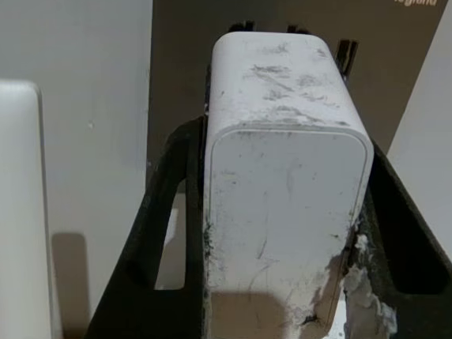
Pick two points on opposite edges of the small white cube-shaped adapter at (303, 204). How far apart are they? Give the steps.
Physical size ≈ 3.0 cm
Endpoints: (202, 201), (361, 207)
Apparent size = √((361 - 202)² + (207 - 201)²) = 159 px
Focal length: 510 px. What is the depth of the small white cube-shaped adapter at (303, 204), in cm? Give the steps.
Depth = focal length · physical size / apparent size = 510 · 3.0 / 159 = 9.6 cm
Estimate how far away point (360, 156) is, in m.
0.090
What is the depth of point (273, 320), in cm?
11.1
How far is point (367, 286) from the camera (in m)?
0.089
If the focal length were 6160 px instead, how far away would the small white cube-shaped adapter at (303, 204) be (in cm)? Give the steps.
Depth = focal length · physical size / apparent size = 6160 · 3.0 / 159 = 116.2 cm
